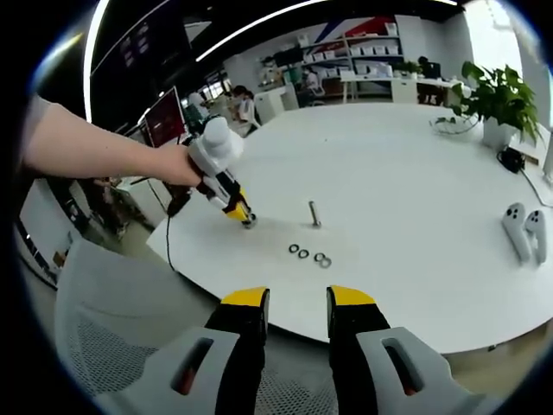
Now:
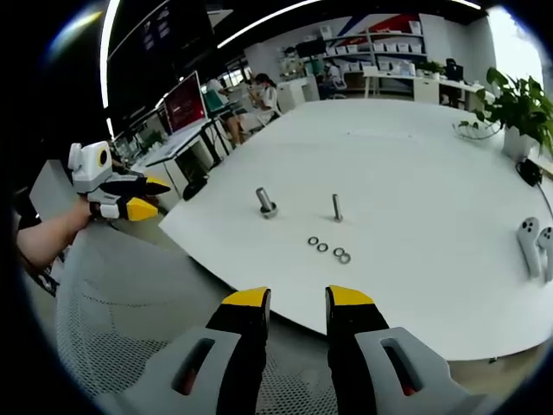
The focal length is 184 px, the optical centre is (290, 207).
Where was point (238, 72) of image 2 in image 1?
[218, 84]
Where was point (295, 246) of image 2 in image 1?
[276, 255]
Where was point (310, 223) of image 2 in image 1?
[290, 231]
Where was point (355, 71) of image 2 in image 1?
[333, 76]
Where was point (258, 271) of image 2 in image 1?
[243, 281]
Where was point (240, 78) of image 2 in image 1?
[220, 90]
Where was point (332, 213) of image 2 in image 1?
[310, 219]
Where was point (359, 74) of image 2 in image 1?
[337, 80]
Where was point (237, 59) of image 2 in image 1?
[216, 71]
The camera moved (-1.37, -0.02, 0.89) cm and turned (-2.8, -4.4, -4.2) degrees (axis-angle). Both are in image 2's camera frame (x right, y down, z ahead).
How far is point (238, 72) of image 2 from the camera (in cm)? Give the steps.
Same point in image 1: (218, 84)
Lens distortion: too large to triangulate
Depth by eye ≈ 448.0 cm
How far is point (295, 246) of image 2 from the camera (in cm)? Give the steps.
Same point in image 1: (276, 255)
Lens distortion: small
Without the rotation = (276, 255) rotated by (2.8, 4.4, 4.2) degrees = (287, 245)
Disparity in x = 287 - 295 = -8 px, too small to triangulate
Depth by eye ≈ 32.3 cm
